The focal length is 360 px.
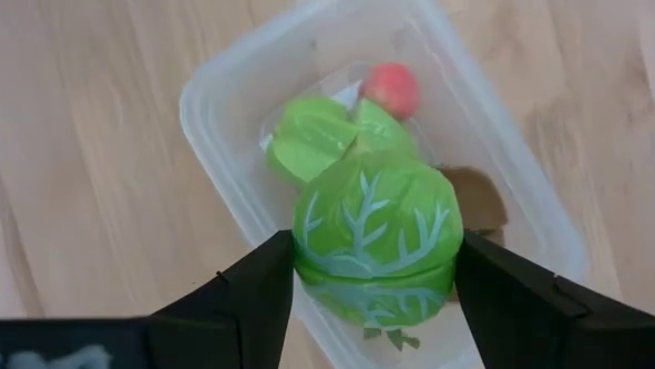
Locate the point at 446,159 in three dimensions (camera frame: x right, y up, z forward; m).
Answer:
(0.069, 0.015, 0.206)

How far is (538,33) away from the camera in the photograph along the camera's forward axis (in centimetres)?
20.4

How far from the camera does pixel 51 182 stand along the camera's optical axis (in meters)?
0.205

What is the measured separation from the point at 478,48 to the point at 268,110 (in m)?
0.126

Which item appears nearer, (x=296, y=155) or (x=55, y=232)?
(x=296, y=155)

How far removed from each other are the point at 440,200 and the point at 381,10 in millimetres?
152

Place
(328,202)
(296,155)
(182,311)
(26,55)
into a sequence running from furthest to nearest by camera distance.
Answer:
1. (26,55)
2. (296,155)
3. (328,202)
4. (182,311)

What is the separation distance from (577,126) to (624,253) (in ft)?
0.265

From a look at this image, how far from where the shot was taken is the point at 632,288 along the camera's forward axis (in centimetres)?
20.8

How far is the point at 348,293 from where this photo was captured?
9.4cm

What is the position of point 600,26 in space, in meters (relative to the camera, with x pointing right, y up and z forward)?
(0.160, 0.093, 0.204)

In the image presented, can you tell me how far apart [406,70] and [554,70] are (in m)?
0.099

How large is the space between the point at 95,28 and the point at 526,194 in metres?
0.264

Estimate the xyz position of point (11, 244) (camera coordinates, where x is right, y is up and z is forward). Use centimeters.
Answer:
(-17.7, -3.4, 20.5)

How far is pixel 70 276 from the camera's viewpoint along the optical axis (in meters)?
0.206

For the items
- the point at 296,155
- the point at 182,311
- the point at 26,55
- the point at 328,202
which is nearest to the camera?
the point at 182,311

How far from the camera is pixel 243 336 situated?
6.4 cm

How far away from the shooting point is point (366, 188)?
0.303ft

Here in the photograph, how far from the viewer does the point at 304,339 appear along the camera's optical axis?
20.8 centimetres

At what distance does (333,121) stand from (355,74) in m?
0.057

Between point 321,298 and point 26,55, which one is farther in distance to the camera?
point 26,55

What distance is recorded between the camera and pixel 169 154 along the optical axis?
0.205m

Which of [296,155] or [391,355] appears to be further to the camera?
[391,355]
